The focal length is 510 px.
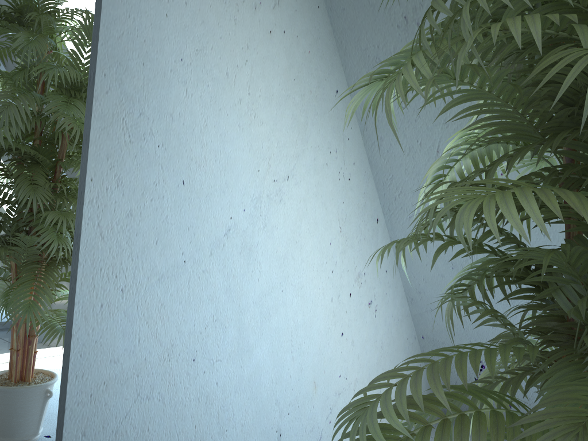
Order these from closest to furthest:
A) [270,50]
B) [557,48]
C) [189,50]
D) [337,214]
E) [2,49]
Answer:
[557,48]
[2,49]
[189,50]
[270,50]
[337,214]

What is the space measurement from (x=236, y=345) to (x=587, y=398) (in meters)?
1.19

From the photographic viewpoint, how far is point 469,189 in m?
0.61

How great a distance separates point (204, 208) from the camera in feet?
4.93

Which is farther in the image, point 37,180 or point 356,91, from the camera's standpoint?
point 356,91

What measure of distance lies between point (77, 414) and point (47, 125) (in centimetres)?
69

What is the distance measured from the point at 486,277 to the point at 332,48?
1.29m

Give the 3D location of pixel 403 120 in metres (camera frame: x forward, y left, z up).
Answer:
(2.00, -0.43, 0.39)

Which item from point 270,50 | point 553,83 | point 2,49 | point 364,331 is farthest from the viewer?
point 364,331

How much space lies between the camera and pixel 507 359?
68cm

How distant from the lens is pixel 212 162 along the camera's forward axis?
59.8 inches

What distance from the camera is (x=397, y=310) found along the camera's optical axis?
2479 millimetres

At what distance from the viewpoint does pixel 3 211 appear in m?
1.09

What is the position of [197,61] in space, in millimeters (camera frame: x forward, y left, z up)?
(1457, 277, 456)

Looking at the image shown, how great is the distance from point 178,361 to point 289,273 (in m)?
0.53

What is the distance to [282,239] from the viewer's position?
1783 mm

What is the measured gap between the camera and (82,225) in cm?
121

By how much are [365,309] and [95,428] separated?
4.19 feet

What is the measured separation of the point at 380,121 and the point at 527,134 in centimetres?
118

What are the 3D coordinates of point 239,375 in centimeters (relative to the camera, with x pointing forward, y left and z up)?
(165, 18, -50)

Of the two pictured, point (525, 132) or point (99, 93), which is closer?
point (525, 132)

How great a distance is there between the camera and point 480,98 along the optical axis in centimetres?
86

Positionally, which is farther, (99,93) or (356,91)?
(356,91)
